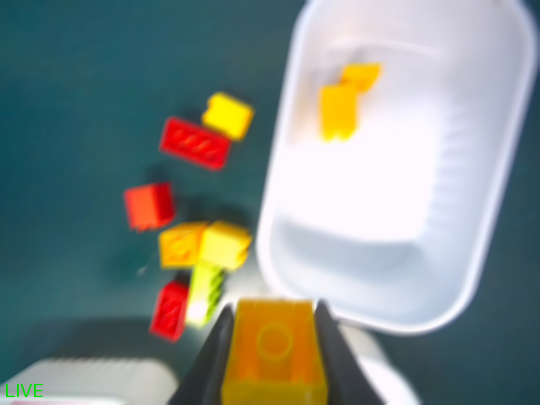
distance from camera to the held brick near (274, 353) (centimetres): 6.7
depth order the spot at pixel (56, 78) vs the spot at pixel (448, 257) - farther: spot at pixel (56, 78)
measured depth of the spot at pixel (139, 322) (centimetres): 29.1
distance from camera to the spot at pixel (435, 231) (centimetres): 20.9
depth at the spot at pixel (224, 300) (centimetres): 27.2
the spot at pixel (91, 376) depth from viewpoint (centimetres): 26.8
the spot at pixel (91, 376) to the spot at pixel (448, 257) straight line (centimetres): 38.2
